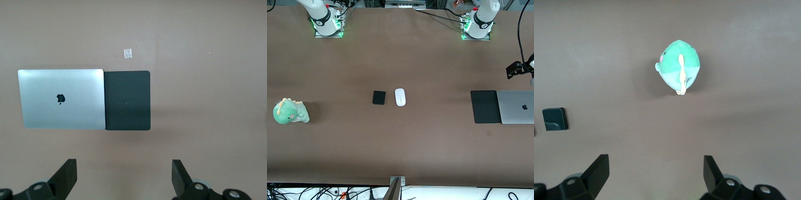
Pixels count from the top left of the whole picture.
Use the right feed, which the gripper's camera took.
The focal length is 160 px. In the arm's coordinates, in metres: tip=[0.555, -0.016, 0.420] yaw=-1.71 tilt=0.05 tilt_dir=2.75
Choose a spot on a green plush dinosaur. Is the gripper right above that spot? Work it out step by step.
Green plush dinosaur: pixel (679, 67)
Going straight down, the gripper lands at: (665, 98)
Offset right in the picture ≈ 0.038 m
Offset up in the picture ≈ 0.101 m
Picture right, in the arm's axes = (cos(yaw), sin(yaw)) = (cos(-1.71), sin(-1.71)) = (-0.139, -0.990)
Picture up, in the arm's axes = (-sin(yaw), cos(yaw)) = (0.990, -0.139)
Move = offset right × picture right + offset up × picture up = 0.038 × (-0.139, -0.990) + 0.101 × (0.990, -0.139) = (0.095, -0.052) m
Target = tip + move = (0.555, -0.016) + (0.095, -0.052) = (0.650, -0.068) m
Distance to move = √(0.095² + (-0.052)²) = 0.108 m
Lined up (within 0.02 m)? 0.108 ≥ 0.02, so no
